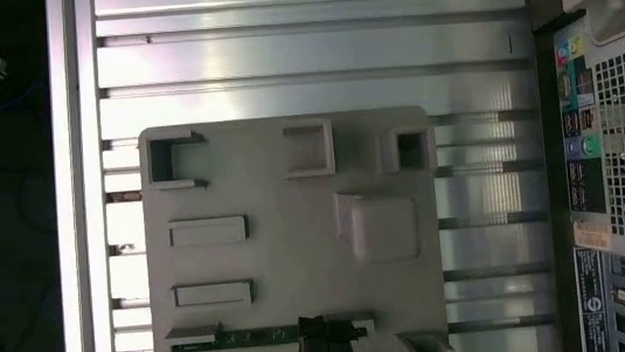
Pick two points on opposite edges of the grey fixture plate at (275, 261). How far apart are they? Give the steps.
Actual size ≈ 21.6 cm
Opposite edges: (147, 262), (438, 243)
Size in pixels = √((438 − 147)² + (262 − 243)²) = 292 px
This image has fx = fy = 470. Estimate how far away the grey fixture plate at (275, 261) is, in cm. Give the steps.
Depth = focal length × actual size ÷ size in pixels = 470 × 21.6 ÷ 292 = 34.8 cm
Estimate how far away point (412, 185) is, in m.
0.347
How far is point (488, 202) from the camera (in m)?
0.353
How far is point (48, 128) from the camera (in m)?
1.163
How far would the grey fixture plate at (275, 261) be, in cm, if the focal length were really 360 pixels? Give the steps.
Depth = focal length × actual size ÷ size in pixels = 360 × 21.6 ÷ 292 = 26.6 cm
